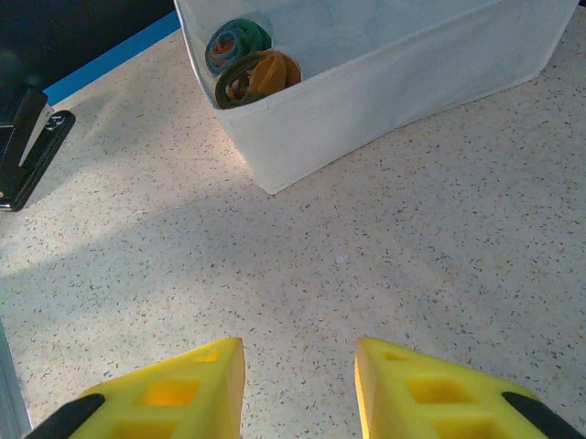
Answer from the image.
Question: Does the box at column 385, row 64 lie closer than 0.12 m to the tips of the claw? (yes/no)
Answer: no

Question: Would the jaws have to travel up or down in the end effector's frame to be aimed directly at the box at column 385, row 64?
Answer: up

